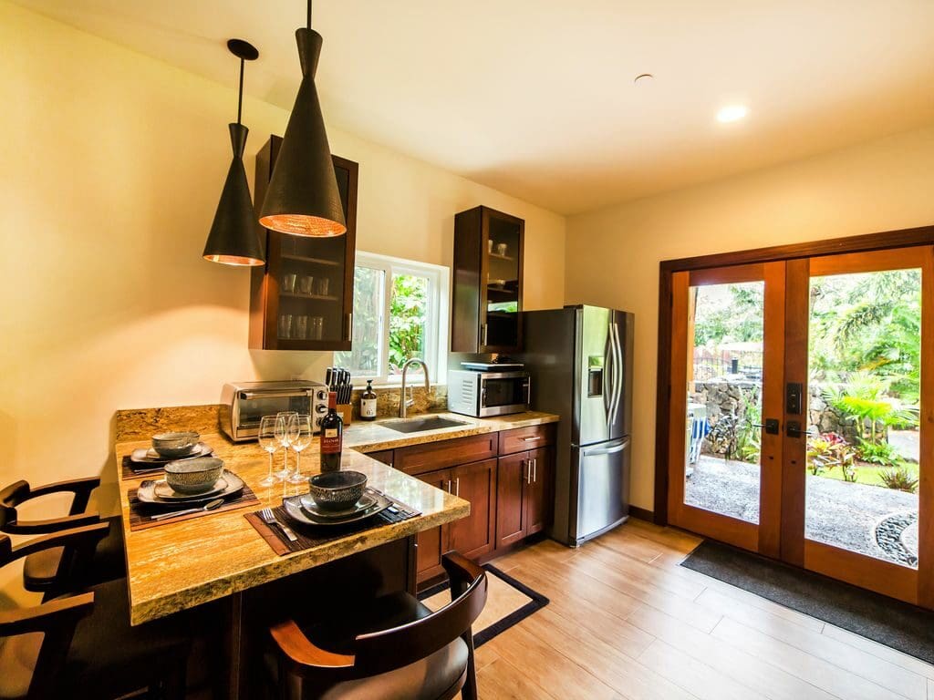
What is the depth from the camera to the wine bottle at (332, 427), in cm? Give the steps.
Edge pixels: (333, 390), (329, 472)
True span across the view ~ 29.4 cm
Span in the image = sqrt((333 - 329)**2 + (472 - 390)**2) = 82 px
Focal length ~ 420 px
Distance from the camera = focal length * true span / span in the image = 420 * 29.4 / 82 = 150.6 cm
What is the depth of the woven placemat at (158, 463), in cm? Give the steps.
Edge pixels: (121, 465), (213, 452)
True span across the view ~ 35.1 cm
Span in the image = sqrt((213 - 121)**2 + (465 - 452)**2) = 93 px
Distance from the camera = focal length * true span / span in the image = 420 * 35.1 / 93 = 158.5 cm
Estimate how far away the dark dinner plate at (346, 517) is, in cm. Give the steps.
Edge pixels: (283, 507), (392, 504)
True span across the view ~ 31.3 cm
Span in the image = sqrt((392 - 283)**2 + (507 - 504)**2) = 109 px
Distance from the camera = focal length * true span / span in the image = 420 * 31.3 / 109 = 120.6 cm
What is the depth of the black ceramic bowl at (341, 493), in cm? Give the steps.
Edge pixels: (308, 490), (365, 490)
True span across the view ~ 16.3 cm
Span in the image = 365 - 308 = 57 px
Distance from the camera = focal length * true span / span in the image = 420 * 16.3 / 57 = 120.1 cm
